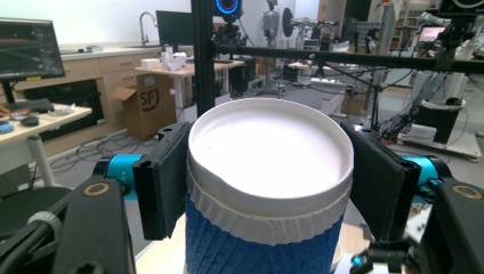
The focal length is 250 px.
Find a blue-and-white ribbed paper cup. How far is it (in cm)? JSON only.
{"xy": [271, 153], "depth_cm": 9.3}
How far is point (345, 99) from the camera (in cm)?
329.8
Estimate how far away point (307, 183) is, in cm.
8.2
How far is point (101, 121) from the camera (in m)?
2.523
